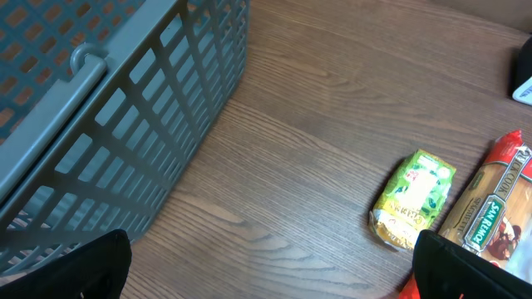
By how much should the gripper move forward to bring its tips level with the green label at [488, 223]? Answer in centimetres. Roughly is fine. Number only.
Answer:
19
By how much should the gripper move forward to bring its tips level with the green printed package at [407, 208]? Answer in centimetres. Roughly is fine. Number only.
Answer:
21
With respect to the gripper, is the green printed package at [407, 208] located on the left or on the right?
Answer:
right
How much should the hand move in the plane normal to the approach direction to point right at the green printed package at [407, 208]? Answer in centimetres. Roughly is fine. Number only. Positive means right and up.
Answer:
(18, -15)
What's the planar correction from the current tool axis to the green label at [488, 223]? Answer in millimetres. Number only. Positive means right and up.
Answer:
(275, -155)
